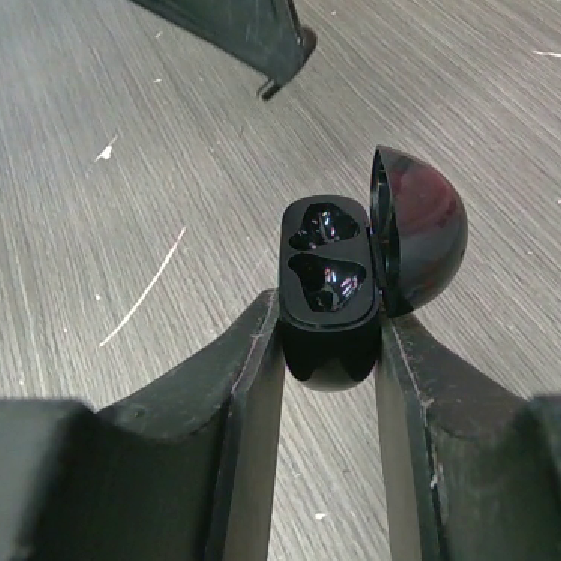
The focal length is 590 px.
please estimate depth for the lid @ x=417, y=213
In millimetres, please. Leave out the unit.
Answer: 115
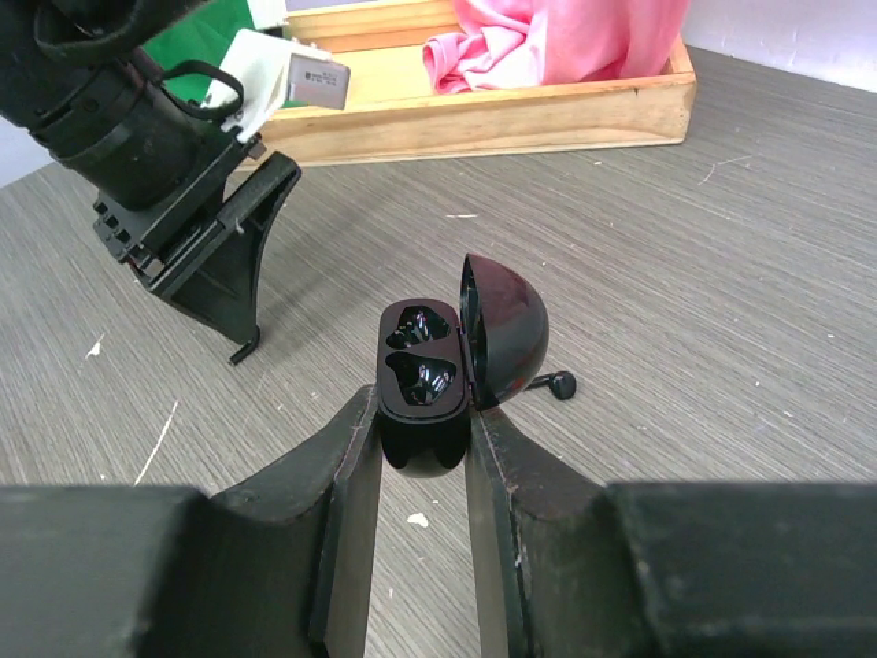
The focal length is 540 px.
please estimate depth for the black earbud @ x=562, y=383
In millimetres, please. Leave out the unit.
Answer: 305
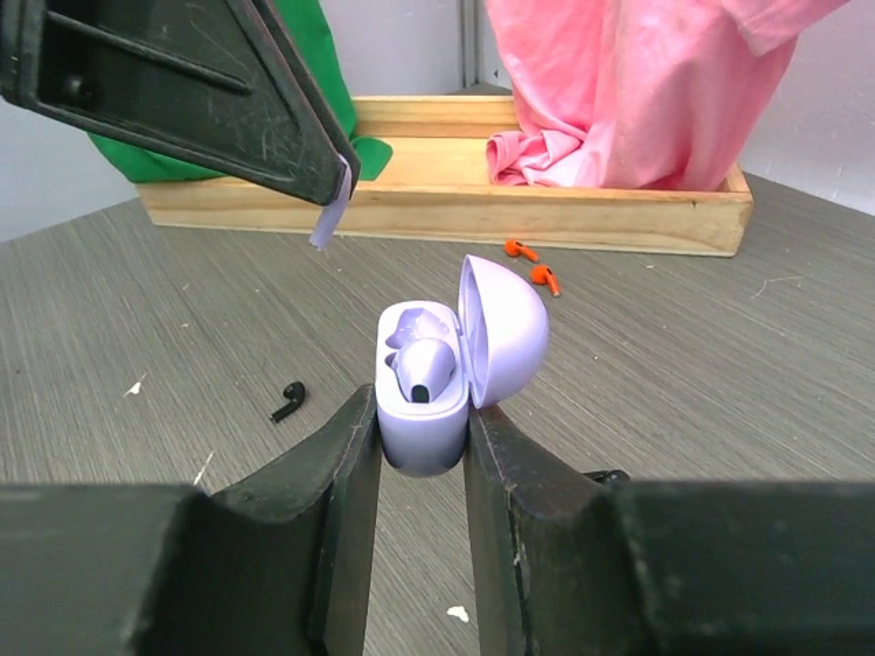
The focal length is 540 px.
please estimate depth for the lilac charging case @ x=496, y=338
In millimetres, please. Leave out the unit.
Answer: 108
